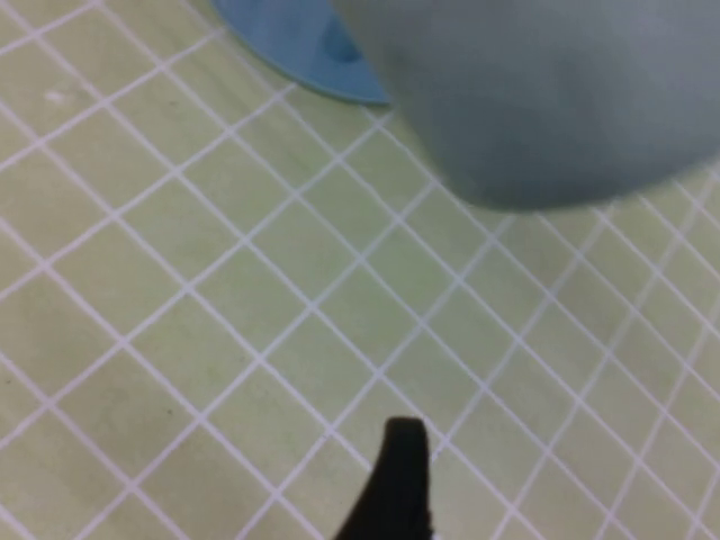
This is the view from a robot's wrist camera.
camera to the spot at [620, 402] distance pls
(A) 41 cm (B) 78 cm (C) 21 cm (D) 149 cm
A
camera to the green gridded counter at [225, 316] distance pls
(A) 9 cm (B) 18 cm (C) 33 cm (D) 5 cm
C
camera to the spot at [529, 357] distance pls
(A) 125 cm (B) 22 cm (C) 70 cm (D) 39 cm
D
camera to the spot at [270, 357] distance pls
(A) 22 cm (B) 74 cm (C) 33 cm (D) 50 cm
C
